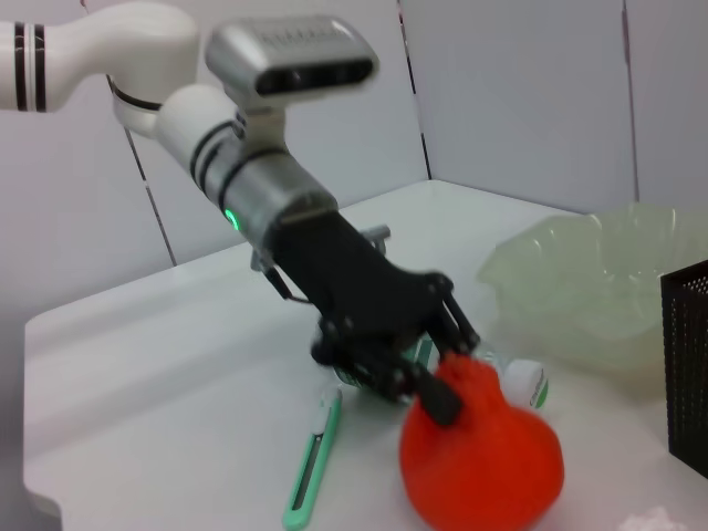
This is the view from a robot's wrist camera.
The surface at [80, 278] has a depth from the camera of 89.0 cm.
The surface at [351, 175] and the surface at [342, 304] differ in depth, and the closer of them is the surface at [342, 304].
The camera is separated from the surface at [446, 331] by 39.6 cm.
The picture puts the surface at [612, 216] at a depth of 59.9 cm.
